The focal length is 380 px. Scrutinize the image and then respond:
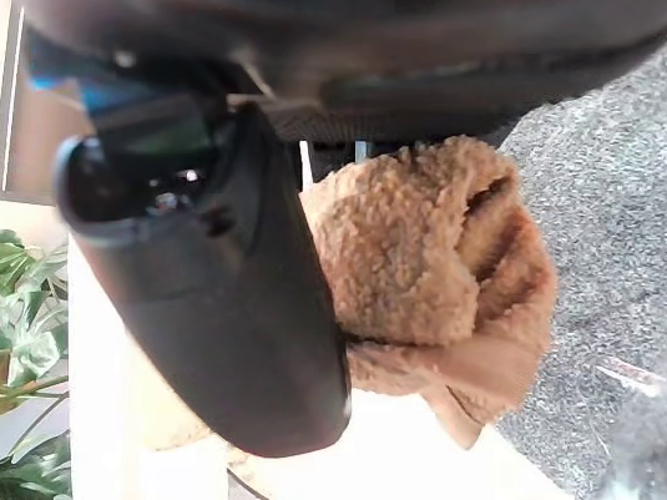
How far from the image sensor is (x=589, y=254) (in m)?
0.426

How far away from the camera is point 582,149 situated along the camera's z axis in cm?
43.7

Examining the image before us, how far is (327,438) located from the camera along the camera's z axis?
0.284ft

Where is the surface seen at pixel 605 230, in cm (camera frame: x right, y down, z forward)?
(31.3, -2.3, 41.5)

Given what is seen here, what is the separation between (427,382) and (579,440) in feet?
1.557

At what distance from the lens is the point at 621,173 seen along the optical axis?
0.405 meters

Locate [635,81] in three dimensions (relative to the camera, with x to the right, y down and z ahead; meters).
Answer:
(0.336, -0.188, 0.398)

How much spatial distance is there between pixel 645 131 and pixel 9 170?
4.696ft

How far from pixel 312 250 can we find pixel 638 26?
0.197 ft

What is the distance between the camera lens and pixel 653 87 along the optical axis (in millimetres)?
384

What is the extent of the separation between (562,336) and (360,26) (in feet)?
1.631

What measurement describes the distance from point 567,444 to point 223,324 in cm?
52.0

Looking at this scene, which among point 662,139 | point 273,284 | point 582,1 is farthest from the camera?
point 662,139

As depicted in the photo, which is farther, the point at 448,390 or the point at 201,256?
the point at 448,390

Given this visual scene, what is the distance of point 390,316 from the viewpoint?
7.9 centimetres

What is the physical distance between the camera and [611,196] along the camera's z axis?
41.2 centimetres

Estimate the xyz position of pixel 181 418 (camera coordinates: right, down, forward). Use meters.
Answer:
(-0.044, 0.049, 0.112)

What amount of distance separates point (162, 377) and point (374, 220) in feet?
0.167

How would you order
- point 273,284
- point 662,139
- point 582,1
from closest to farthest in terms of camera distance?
point 582,1 → point 273,284 → point 662,139

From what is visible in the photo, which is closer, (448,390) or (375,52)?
(375,52)

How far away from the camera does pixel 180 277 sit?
0.190 feet

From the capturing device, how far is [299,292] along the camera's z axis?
71mm
